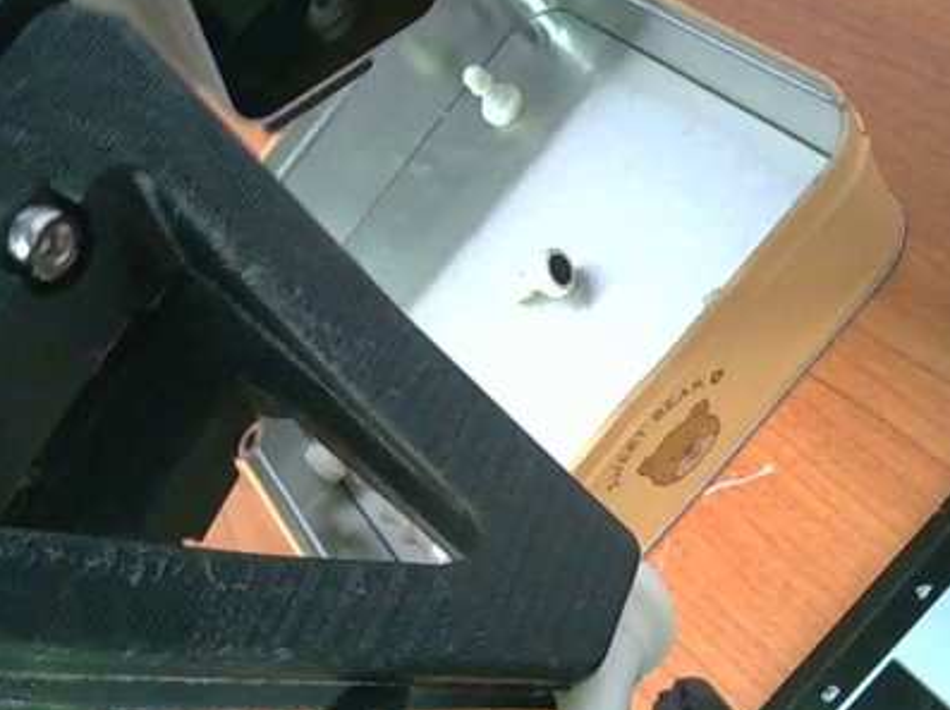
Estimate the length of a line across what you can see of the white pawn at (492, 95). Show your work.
Real size ~ 2.7 cm
Endpoints: (466, 69), (515, 118)
Apparent size = sqrt((515 - 466)**2 + (118 - 69)**2) = 69 px
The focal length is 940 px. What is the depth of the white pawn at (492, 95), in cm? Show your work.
Distance from the camera = focal length * real size / apparent size = 940 * 2.7 / 69 = 36.8 cm
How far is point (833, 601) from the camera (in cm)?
23.7
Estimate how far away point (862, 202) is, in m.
0.23
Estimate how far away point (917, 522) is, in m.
0.23
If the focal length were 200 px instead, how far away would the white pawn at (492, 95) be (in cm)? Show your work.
Distance from the camera = focal length * real size / apparent size = 200 * 2.7 / 69 = 7.8 cm
